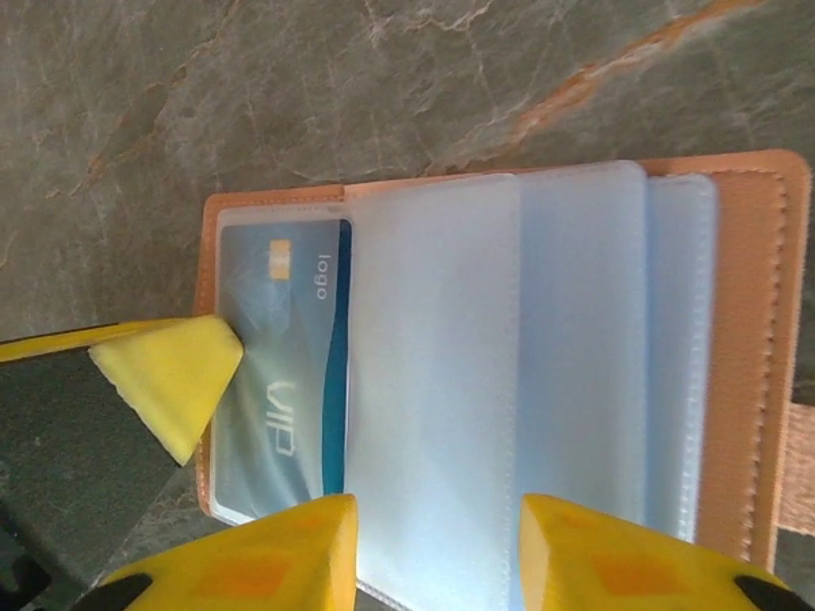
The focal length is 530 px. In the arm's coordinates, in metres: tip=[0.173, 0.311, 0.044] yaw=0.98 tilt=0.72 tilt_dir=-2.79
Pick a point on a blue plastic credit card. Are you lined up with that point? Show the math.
Blue plastic credit card: at (278, 427)
Going straight down, the gripper lands at: (487, 491)
Gap right in the picture ≈ -0.066 m
Gap up in the picture ≈ 0.003 m
Picture right, in the arm's axes = (cos(yaw), sin(yaw)) = (cos(0.98), sin(0.98)) = (0.557, 0.830)
Picture up, in the arm's axes = (-sin(yaw), cos(yaw)) = (-0.830, 0.557)
Move = gap right × picture right + gap up × picture up = -0.066 × (0.557, 0.830) + 0.003 × (-0.830, 0.557) = (-0.039, -0.053) m
Target = tip + move = (0.173, 0.311) + (-0.039, -0.053) = (0.134, 0.258) m
Distance to move = √((-0.039)² + (-0.053)²) = 0.066 m
Lined up (within 0.02 m)? 0.066 ≥ 0.02, so no
